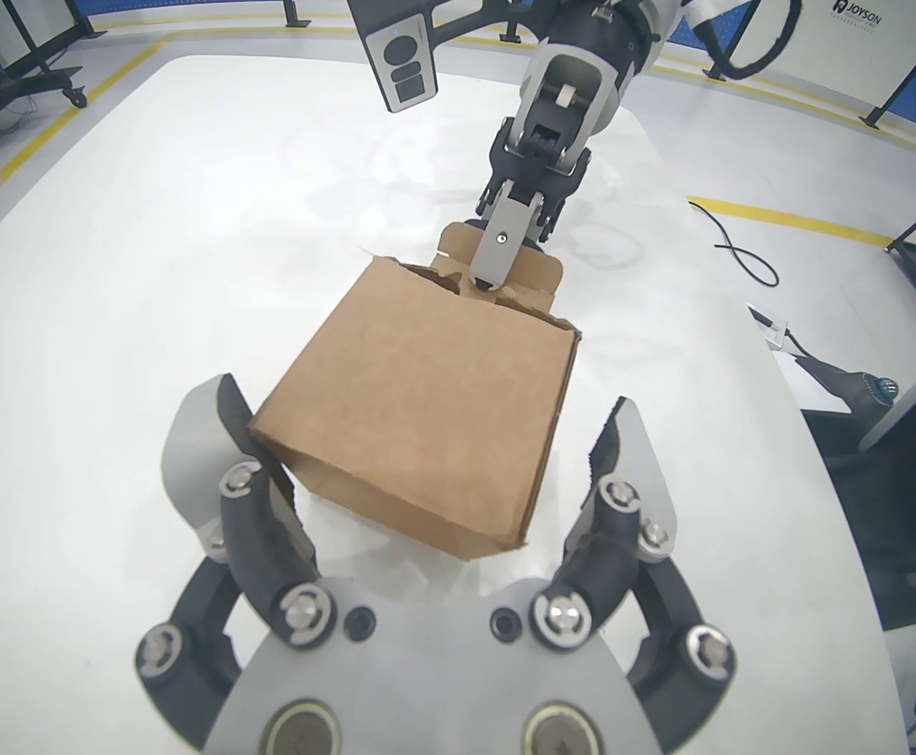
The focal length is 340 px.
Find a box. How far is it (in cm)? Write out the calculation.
Position in the image: (418, 410)
Opposite edges: (321, 327), (554, 428)
Span in the image = √((554 − 321)² + (428 − 327)²) = 254 px
Actual span ≈ 8.0 cm
Distance = focal length × actual span ÷ span in the image = 340 × 8.0 ÷ 254 = 10.7 cm
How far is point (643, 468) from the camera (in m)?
0.09
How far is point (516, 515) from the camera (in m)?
0.09
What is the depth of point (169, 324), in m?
0.20
